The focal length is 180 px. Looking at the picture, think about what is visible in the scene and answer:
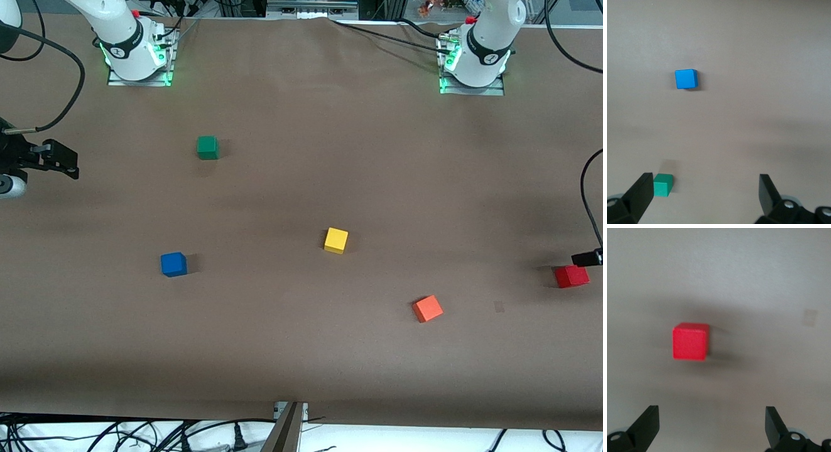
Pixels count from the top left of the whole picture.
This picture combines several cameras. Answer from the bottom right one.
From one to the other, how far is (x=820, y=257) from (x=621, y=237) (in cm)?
31.0

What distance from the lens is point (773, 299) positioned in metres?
0.296

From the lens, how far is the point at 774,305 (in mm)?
298

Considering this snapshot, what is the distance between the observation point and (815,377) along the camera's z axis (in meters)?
0.328

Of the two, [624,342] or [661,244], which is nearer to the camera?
[661,244]

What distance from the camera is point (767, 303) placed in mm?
298

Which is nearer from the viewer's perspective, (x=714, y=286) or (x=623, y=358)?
(x=714, y=286)

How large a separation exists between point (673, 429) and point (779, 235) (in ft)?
1.314

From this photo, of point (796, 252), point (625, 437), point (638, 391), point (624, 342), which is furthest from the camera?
point (638, 391)

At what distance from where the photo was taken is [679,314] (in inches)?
12.19

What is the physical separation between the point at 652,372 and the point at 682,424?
126mm

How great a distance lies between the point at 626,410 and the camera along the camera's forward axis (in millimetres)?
362

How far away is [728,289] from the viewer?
0.295m

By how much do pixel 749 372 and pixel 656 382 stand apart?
17.7 centimetres

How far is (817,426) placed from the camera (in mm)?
355

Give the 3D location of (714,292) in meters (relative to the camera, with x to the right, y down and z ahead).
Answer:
(-0.007, -0.077, 0.297)

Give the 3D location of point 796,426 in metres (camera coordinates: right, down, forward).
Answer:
(0.157, 0.175, 0.357)
